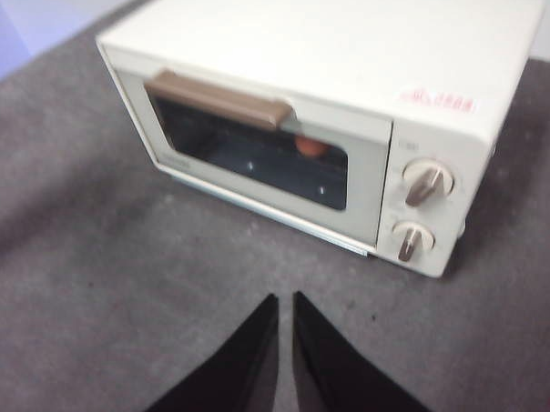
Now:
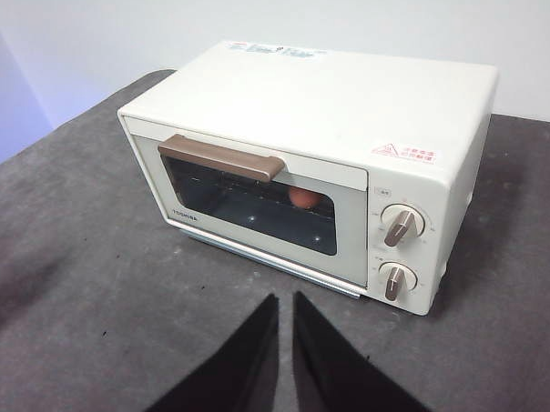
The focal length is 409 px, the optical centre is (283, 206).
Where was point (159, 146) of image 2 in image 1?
[147, 84]
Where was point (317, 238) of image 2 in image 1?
[322, 190]
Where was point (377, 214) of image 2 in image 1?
[399, 170]
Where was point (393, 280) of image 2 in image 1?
[409, 243]
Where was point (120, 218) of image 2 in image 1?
[105, 161]
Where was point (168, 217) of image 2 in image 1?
[157, 162]
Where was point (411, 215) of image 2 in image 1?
[439, 173]
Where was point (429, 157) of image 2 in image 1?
[467, 107]
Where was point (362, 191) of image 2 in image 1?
[383, 144]
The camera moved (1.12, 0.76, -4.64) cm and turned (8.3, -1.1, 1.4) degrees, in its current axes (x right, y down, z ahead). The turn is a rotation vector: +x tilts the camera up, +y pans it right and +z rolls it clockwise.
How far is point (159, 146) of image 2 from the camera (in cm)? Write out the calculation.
In image 1: (147, 84)
Lens distortion: small
Corrected for the turn = (147, 84) rotated by (-8.3, 1.1, -1.4) degrees = (158, 150)
Disparity in y = 150 - 146 = 4 px, too small to triangulate
Estimated depth ≈ 42.0 cm
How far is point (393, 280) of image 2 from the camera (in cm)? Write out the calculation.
In image 1: (409, 243)
Lens distortion: small
Corrected for the turn = (409, 243) rotated by (-8.3, 1.1, -1.4) degrees = (422, 301)
Disparity in x = 422 - 393 = 29 px
Pixels from centre = 422 - 283 = 139 px
Depth = (focal length · move right - pixels from centre · move ahead) / disparity = (409 · 1.12 - 139 · (-4.64)) / 29 = (458.08 - (-644.96)) / 29 = 1103.04 / 29 = 38.0 cm
